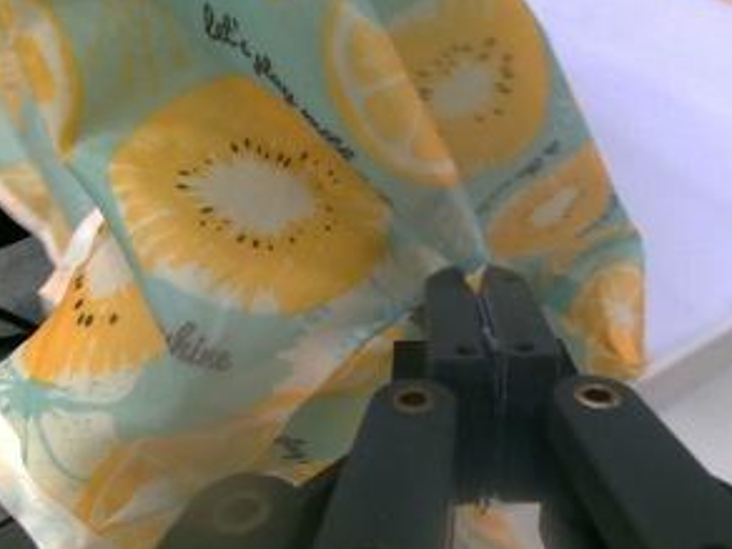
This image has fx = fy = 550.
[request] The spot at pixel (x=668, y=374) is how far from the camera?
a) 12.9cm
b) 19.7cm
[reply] b
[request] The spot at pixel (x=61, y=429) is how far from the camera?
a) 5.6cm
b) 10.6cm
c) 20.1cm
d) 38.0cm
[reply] b
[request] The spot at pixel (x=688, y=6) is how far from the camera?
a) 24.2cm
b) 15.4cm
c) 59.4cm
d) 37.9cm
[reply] d
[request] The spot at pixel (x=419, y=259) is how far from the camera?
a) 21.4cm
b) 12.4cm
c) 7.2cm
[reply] b
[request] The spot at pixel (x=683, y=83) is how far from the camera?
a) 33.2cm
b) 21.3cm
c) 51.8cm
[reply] a
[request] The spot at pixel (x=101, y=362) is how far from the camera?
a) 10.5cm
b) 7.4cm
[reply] a
